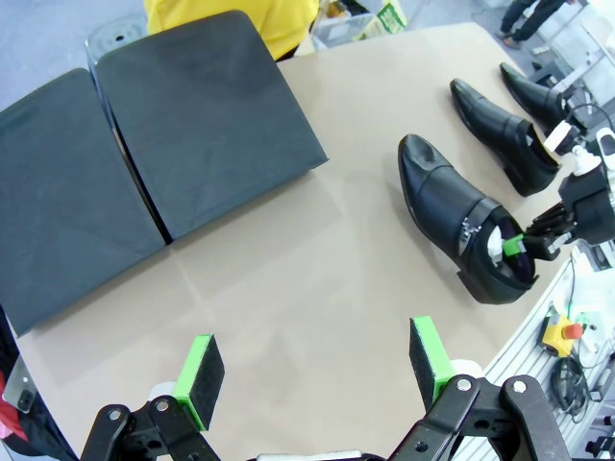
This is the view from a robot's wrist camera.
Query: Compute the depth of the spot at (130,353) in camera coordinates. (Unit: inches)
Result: 14.3 in
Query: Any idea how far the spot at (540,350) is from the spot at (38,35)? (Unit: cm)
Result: 257.4 cm
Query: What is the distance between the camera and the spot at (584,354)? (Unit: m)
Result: 0.672 m
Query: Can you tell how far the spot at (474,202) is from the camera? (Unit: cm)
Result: 41.3 cm
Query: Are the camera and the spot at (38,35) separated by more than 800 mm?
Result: yes
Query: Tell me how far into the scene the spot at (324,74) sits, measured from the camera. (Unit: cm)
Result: 55.6 cm
